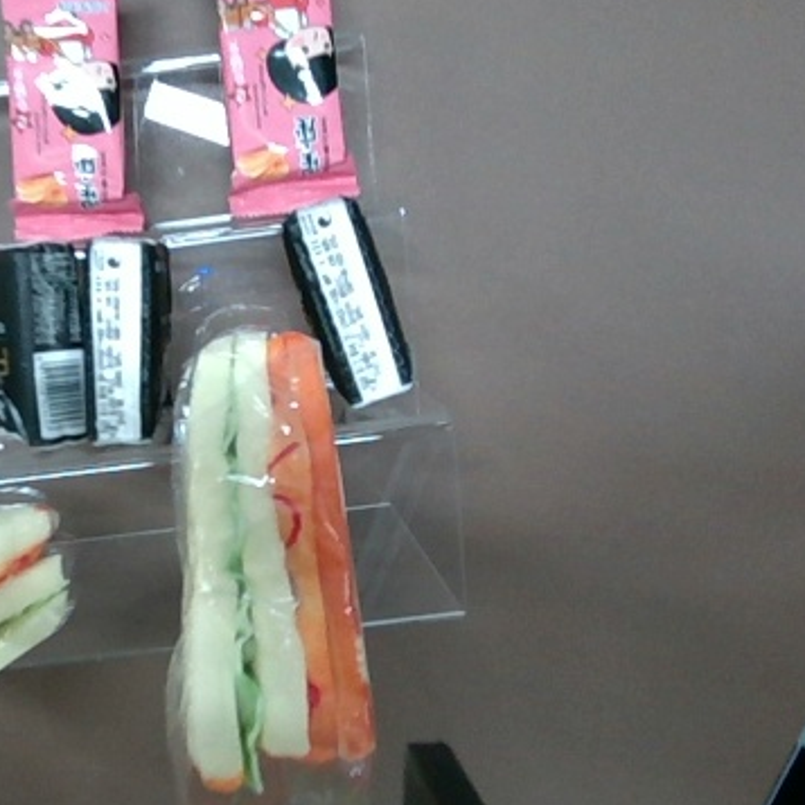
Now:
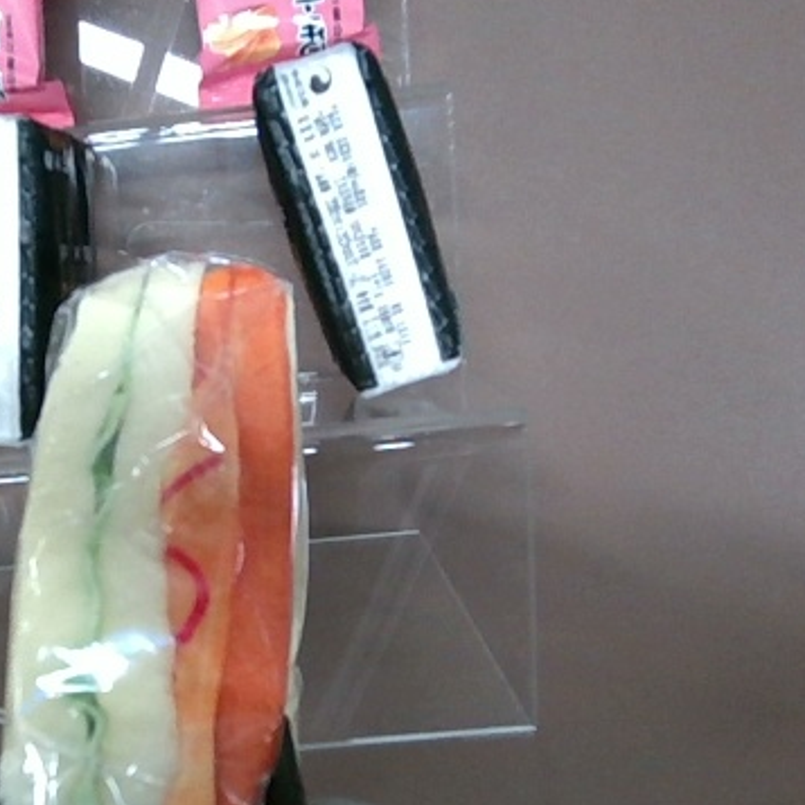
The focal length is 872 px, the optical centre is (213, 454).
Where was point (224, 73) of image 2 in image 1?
[249, 186]
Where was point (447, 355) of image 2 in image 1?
[404, 381]
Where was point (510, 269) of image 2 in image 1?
[451, 311]
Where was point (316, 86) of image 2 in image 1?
[322, 223]
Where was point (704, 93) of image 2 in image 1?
[583, 185]
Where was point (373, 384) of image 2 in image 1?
[359, 400]
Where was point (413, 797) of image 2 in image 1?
[391, 704]
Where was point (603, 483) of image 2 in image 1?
[522, 464]
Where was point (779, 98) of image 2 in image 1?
[634, 187]
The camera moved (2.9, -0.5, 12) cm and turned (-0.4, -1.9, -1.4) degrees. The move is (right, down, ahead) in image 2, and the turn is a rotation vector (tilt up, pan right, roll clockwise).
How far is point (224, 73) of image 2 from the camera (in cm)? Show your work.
In image 1: (249, 186)
Lens distortion: small
With the camera's turn undone = (249, 186) rotated by (0.4, 1.9, 1.4) degrees = (285, 180)
Parallax in y = 180 − 73 = 107 px
Pixels from centre = 180 − 454 = -274 px
Depth = (focal length × move down − pixels from centre × move ahead) ÷ parallax = (872 × (-0.5) − (-274) × 12) ÷ 107 = (-436 − (-3288)) ÷ 107 = 2852 ÷ 107 = 26.7 cm
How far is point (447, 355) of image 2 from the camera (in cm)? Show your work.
In image 1: (404, 381)
Lens distortion: small
With the camera's turn undone = (404, 381) rotated by (0.4, 1.9, 1.4) degrees = (436, 379)
Parallax in y = 379 − 355 = 24 px
Pixels from centre = 379 − 454 = -75 px
Depth = (focal length × move down − pixels from centre × move ahead) ÷ parallax = (872 × (-0.5) − (-75) × 12) ÷ 24 = (-436 − (-900)) ÷ 24 = 464 ÷ 24 = 19.3 cm
